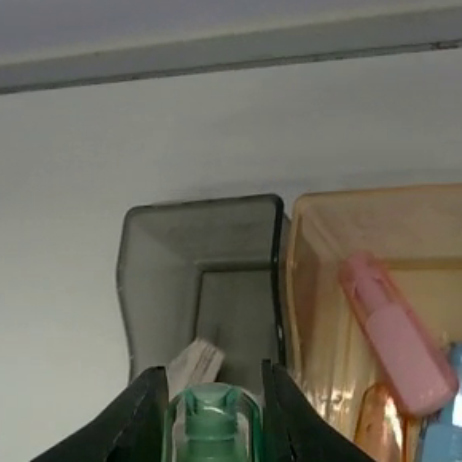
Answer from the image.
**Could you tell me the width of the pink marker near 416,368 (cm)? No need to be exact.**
2 centimeters, roughly.

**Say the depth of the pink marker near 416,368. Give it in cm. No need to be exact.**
Looks like 26 centimeters.

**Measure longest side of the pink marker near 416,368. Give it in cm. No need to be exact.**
About 8 centimeters, I think.

